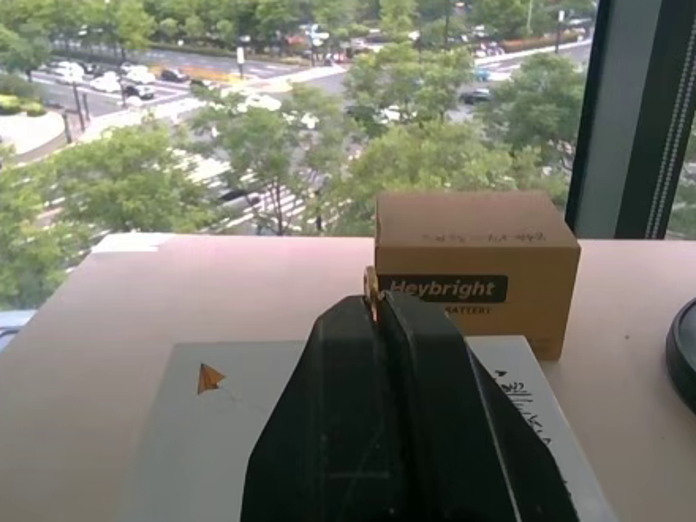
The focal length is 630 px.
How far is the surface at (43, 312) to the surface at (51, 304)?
13 millimeters
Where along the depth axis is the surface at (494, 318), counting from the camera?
391 millimeters
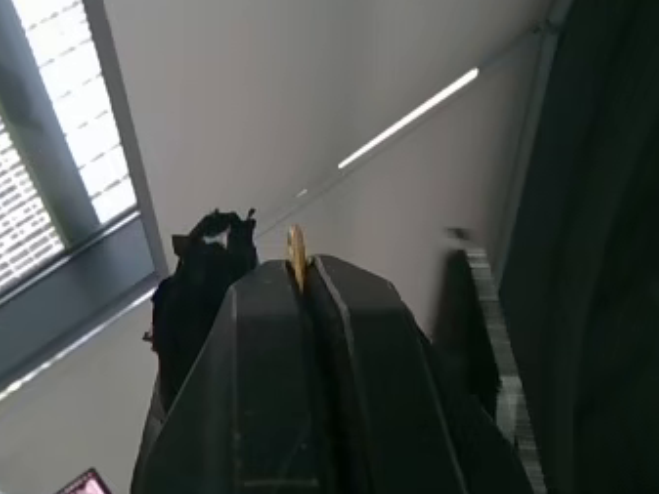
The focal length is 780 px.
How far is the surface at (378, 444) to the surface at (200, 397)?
17 millimeters
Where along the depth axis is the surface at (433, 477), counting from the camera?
63 millimeters
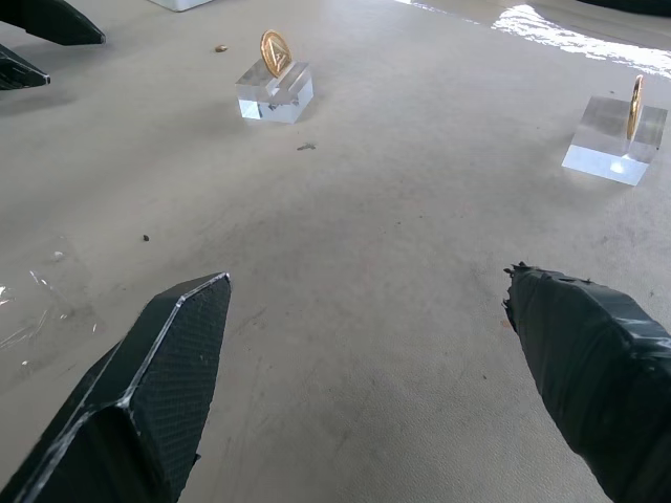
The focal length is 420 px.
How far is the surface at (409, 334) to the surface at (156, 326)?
98 millimeters
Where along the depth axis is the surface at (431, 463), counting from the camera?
117 millimeters
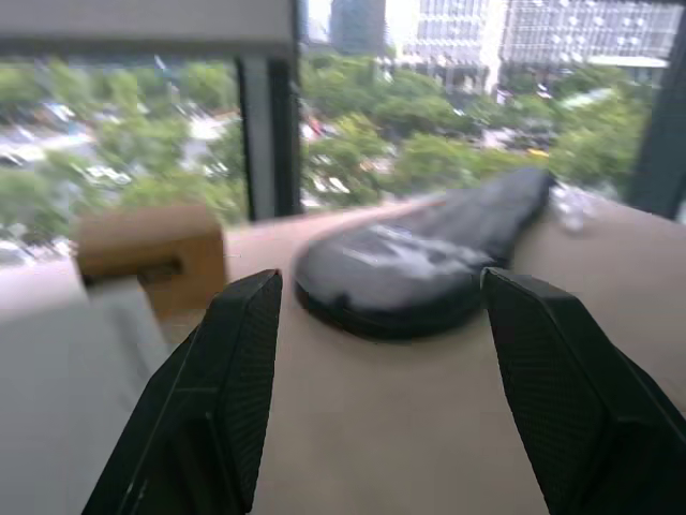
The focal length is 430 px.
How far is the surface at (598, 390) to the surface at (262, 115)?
754 millimeters
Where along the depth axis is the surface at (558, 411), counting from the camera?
69 millimeters
